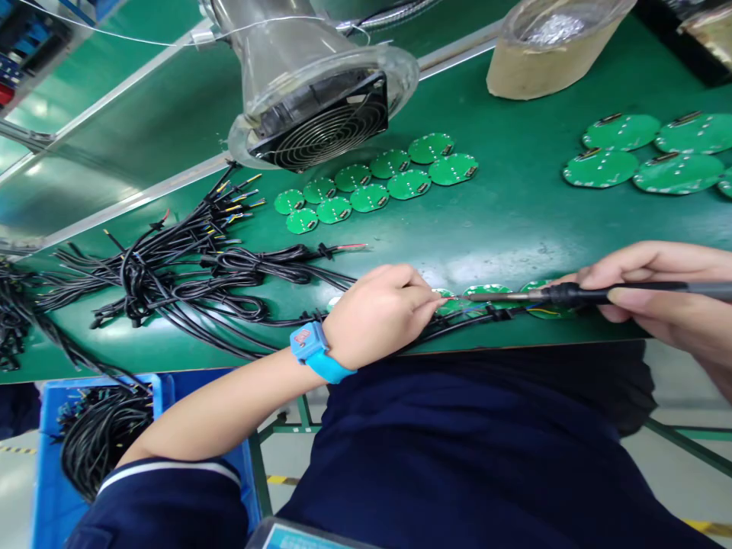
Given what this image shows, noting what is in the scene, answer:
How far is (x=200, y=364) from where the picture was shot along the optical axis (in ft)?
0.994

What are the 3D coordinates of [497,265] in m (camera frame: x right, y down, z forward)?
(0.117, -0.011, 0.246)

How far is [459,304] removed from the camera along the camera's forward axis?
0.795 feet

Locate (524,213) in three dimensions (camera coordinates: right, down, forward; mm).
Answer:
(141, -74, 249)

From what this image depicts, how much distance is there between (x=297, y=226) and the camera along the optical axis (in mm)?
298

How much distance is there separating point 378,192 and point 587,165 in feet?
0.581

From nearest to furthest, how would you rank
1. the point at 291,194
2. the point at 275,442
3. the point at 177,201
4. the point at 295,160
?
1. the point at 295,160
2. the point at 291,194
3. the point at 177,201
4. the point at 275,442

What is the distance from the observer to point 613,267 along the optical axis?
17.0 centimetres

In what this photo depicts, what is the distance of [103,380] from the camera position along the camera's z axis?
0.337m

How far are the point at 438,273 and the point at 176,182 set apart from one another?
473 mm

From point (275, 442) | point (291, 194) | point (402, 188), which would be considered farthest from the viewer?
point (275, 442)

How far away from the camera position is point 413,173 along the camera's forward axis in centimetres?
27.6

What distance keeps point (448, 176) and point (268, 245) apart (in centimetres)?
23.3

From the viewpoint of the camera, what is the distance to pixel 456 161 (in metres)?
0.268

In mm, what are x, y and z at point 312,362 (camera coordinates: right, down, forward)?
(-40, 86, 171)

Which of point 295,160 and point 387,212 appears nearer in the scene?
point 295,160

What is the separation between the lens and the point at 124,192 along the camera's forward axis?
53.3 cm

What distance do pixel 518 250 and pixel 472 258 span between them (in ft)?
0.122

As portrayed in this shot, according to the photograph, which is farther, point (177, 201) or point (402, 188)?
point (177, 201)

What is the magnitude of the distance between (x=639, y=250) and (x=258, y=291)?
33.3cm

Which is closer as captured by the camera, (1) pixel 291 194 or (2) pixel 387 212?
(2) pixel 387 212

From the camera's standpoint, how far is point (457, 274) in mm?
251

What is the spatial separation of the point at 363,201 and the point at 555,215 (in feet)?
0.584
